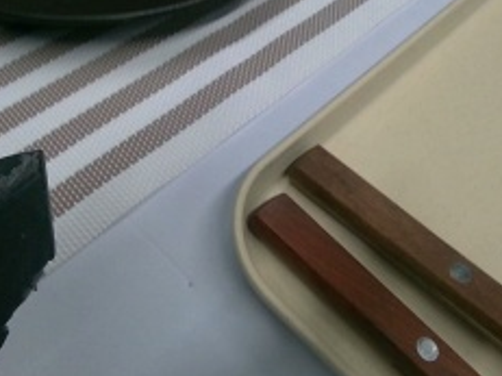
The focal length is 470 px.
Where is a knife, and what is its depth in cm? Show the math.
Pixel: (370, 305)
Edges: (361, 323), (391, 291)
Span in the image = sqrt((391 - 361)^2 + (323 - 291)^2) = 44 px
True span ≈ 1.3 cm
Depth = focal length * true span / span in the image = 470 * 1.3 / 44 = 13.9 cm
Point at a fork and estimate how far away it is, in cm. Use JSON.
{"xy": [442, 266], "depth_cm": 13.9}
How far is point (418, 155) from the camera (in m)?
0.182
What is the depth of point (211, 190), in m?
0.169
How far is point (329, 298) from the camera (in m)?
0.139
